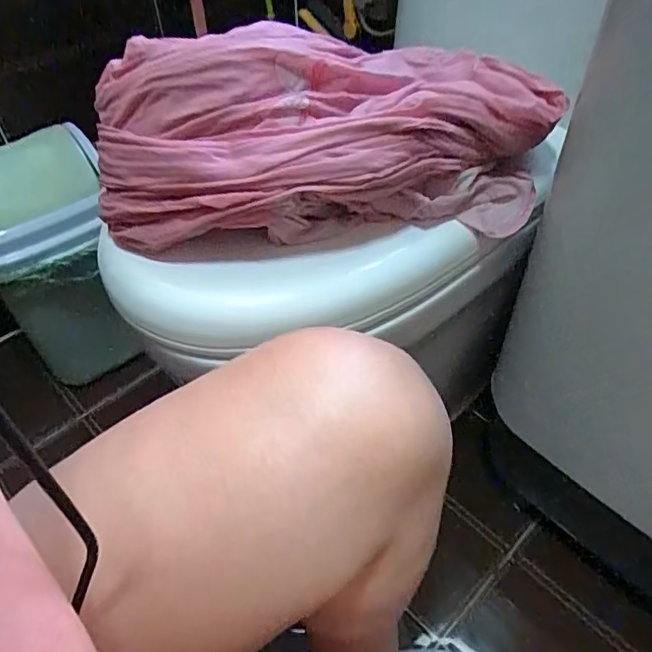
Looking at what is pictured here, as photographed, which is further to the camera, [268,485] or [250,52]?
[250,52]

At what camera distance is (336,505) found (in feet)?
0.89

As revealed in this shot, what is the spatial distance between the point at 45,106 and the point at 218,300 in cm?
57.8

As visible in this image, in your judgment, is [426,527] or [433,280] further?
[433,280]

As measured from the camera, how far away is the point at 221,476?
0.27 meters

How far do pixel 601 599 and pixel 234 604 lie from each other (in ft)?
1.90

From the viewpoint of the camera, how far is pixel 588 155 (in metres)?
0.45

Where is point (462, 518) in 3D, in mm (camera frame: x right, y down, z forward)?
(188, 265, 749)

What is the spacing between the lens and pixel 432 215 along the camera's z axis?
45.7 cm

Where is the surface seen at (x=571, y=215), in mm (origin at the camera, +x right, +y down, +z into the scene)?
(225, -101, 499)

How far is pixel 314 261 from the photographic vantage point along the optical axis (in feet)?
1.42

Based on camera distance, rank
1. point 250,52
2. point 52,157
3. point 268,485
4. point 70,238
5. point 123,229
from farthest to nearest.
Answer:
point 52,157 > point 70,238 > point 123,229 > point 250,52 > point 268,485

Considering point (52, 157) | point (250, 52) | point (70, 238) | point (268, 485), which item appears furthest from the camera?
point (52, 157)

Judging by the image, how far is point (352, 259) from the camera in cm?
43.5

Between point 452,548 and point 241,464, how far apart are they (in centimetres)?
56.4

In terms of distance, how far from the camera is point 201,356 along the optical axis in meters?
0.45

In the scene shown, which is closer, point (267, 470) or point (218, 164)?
point (267, 470)

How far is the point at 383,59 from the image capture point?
438 millimetres

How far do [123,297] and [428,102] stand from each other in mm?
293

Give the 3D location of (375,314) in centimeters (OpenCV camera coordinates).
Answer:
(4.0, -0.9, 44.4)

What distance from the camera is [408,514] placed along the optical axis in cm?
30.0

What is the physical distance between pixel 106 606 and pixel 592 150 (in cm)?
47.2

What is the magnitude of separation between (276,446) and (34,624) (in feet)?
0.40
